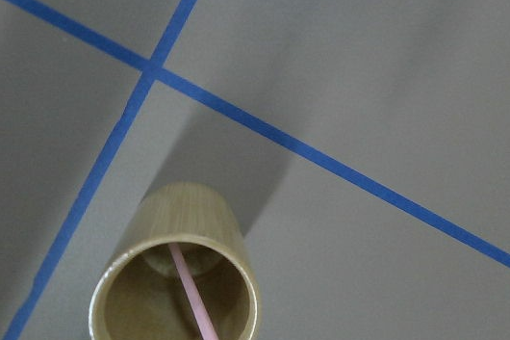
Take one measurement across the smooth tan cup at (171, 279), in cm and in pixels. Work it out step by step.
Real span ~ 7.2 cm
Endpoints: (100, 279), (254, 279)
Apparent span = 254 - 100 = 154 px
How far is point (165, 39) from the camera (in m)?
0.316
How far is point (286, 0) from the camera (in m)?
0.322
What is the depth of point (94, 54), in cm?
31.2
